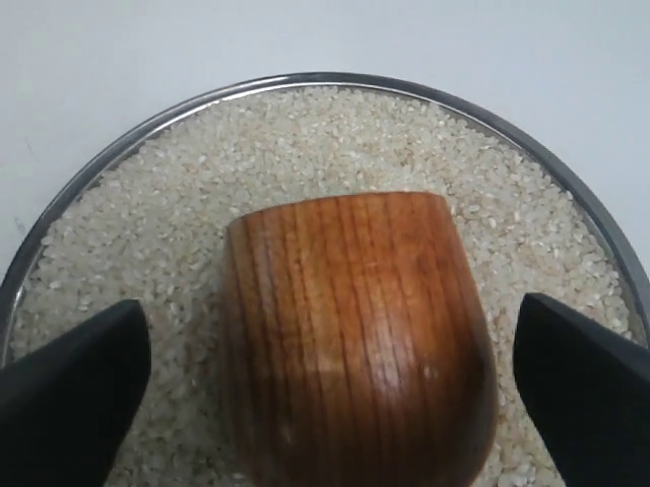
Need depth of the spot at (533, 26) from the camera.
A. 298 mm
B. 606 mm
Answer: A. 298 mm
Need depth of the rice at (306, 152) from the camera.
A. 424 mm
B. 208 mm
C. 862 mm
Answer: B. 208 mm
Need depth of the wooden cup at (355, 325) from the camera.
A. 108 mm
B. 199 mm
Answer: A. 108 mm
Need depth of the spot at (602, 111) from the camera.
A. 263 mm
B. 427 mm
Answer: A. 263 mm
